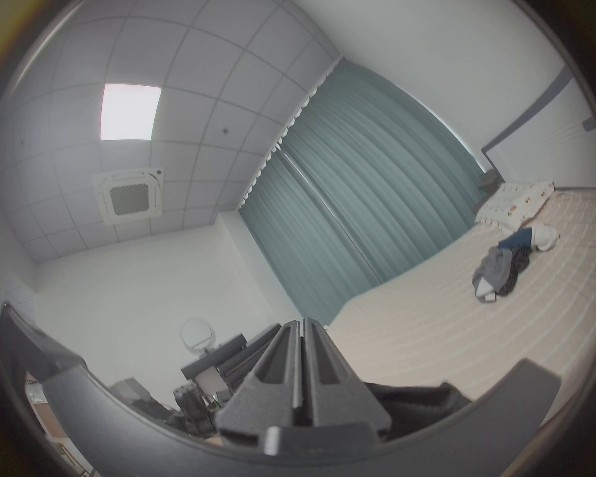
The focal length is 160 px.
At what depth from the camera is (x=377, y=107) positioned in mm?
1438

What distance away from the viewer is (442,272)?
860mm

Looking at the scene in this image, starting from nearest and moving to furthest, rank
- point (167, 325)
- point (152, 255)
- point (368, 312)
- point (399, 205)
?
point (368, 312)
point (399, 205)
point (167, 325)
point (152, 255)

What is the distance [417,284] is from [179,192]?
306.1 centimetres

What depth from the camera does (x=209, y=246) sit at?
2.94 metres

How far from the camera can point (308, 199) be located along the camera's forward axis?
2.28 metres

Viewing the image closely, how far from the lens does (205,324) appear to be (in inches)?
83.88

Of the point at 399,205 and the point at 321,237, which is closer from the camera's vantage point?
the point at 399,205

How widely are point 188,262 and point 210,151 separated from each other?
6.242 ft

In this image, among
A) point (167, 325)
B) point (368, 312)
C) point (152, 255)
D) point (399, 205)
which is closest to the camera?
point (368, 312)

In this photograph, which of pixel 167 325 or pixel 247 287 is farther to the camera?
pixel 247 287

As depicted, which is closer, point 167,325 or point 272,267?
point 167,325

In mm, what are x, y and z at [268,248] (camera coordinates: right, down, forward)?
(-555, 184, 3015)

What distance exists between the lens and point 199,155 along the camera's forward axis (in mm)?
1790

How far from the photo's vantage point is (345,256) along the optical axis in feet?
6.92

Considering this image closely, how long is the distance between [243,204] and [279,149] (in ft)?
4.59

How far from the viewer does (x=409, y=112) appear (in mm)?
1254

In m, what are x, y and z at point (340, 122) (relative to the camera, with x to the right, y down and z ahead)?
(0.549, -1.479, 1.748)

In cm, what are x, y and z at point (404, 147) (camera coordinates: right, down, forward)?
(116.0, -99.1, 140.3)

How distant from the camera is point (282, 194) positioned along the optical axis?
2.56 metres

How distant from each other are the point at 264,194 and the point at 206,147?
126.6cm

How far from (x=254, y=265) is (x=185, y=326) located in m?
1.54

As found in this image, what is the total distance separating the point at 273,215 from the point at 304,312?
1826 mm
